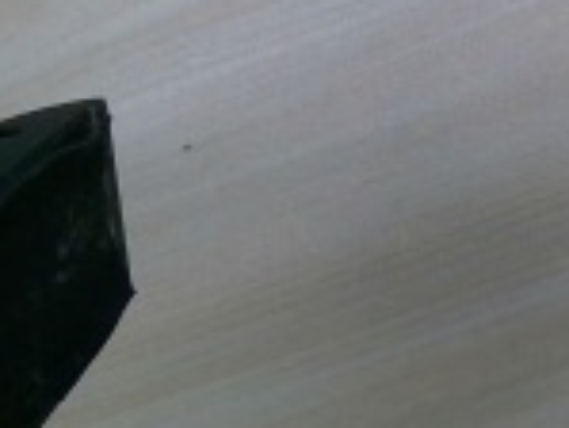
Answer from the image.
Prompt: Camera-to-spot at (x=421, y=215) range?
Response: 0.163m

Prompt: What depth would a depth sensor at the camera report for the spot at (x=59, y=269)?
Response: 0.086m

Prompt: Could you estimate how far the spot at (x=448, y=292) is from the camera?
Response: 0.160m

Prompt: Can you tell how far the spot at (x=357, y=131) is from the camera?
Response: 0.168m

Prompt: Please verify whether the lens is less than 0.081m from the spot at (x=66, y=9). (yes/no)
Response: No

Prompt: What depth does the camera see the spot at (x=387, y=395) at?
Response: 0.160m

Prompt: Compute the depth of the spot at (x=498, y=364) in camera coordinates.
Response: 0.156m

